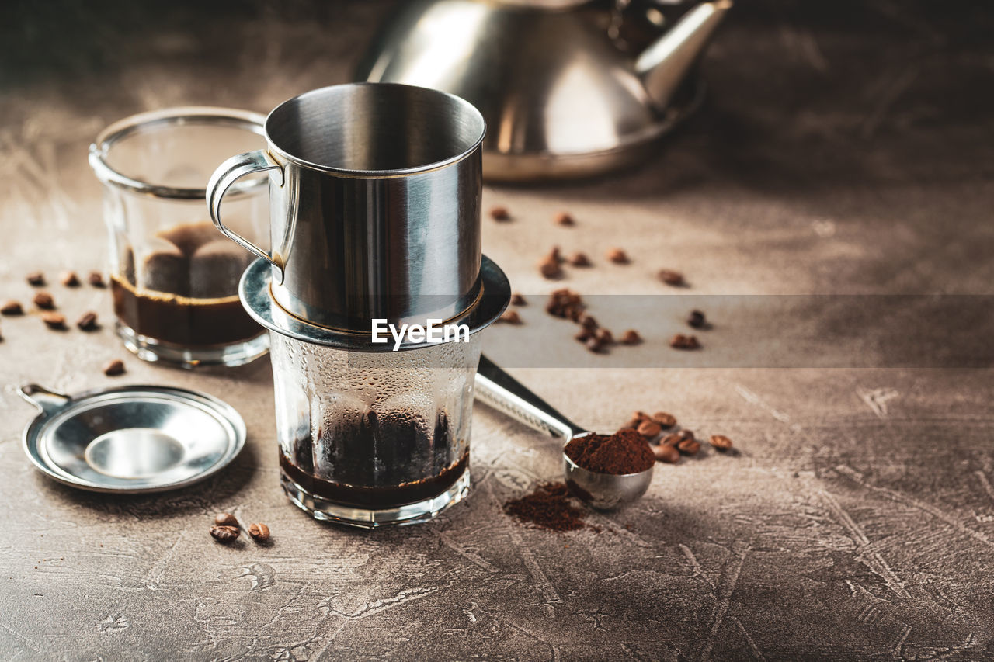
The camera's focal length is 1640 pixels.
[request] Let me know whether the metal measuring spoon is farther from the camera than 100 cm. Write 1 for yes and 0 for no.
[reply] 0
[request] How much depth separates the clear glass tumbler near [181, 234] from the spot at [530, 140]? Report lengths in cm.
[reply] 12.9 cm.
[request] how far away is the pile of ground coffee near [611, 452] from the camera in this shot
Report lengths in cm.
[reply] 53.5 cm.
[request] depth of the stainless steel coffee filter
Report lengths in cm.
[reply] 47.0 cm.
